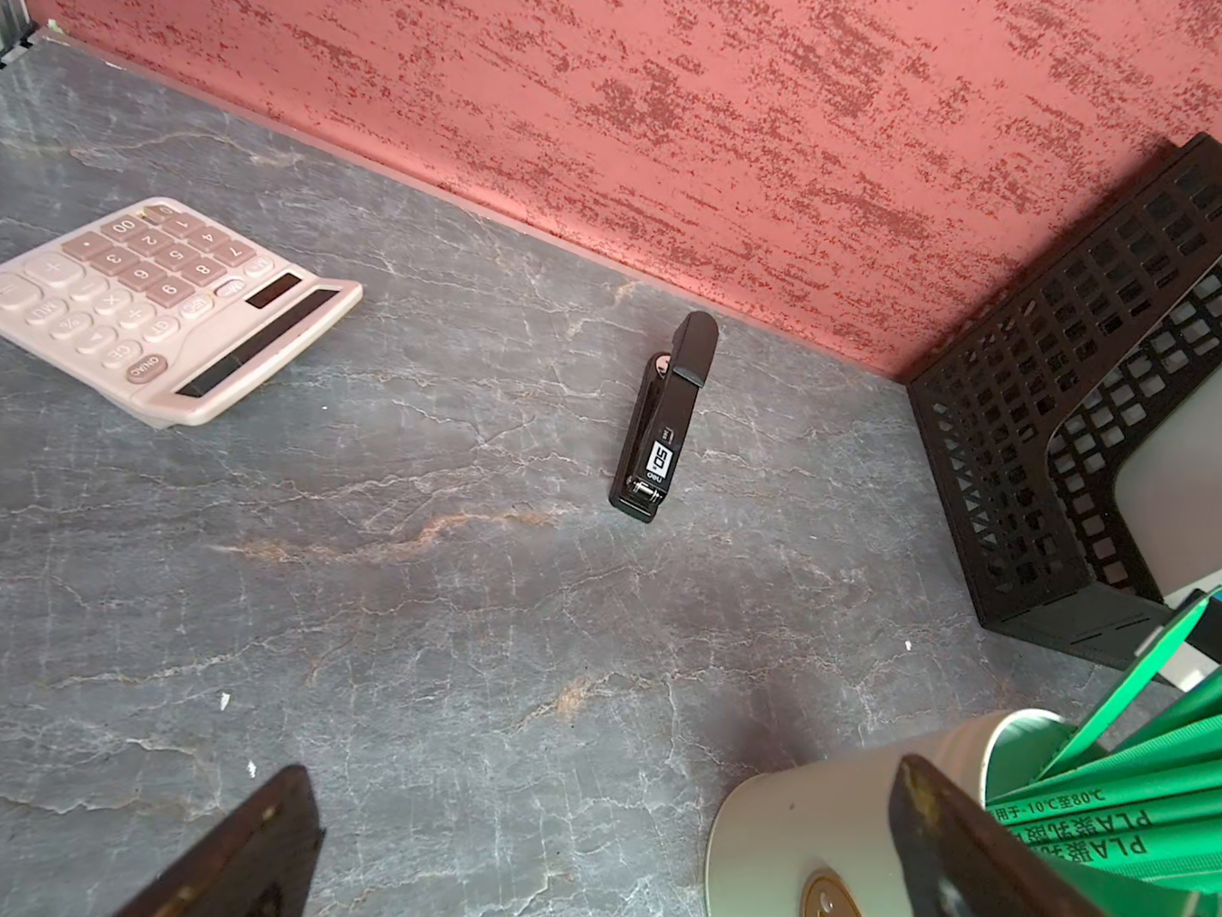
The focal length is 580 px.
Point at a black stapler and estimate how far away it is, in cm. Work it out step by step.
Pixel: (674, 374)
Edge pixels: (629, 514), (696, 311)
Apparent size = √((696 − 629)² + (514 − 311)²) = 214 px
Actual size ≈ 14.9 cm
Distance from the camera = focal length × actual size ÷ apparent size = 580 × 14.9 ÷ 214 = 40.4 cm
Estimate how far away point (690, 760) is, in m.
0.31
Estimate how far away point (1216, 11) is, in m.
0.38
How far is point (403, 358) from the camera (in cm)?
36.9
